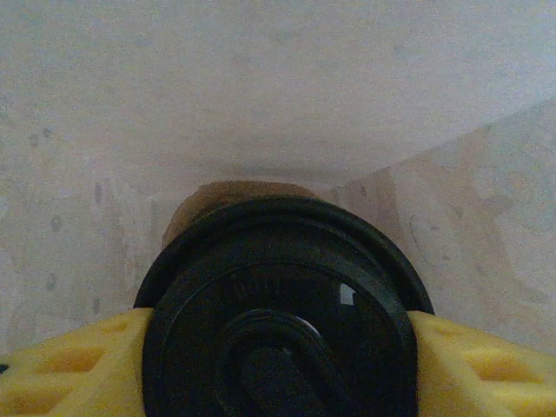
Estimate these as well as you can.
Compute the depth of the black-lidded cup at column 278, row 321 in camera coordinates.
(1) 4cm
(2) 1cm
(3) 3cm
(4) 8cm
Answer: 4
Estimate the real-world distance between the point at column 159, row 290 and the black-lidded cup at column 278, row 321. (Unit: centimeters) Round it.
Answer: 4cm
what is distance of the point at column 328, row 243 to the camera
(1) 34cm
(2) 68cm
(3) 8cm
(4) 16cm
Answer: 3
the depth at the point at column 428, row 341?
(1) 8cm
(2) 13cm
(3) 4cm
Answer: 1
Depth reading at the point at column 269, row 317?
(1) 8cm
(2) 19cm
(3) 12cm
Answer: 1
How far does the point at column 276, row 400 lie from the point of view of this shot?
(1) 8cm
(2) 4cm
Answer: 1
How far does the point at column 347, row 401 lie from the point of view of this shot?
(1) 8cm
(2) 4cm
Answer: 1
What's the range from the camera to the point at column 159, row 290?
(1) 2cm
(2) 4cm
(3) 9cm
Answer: 3
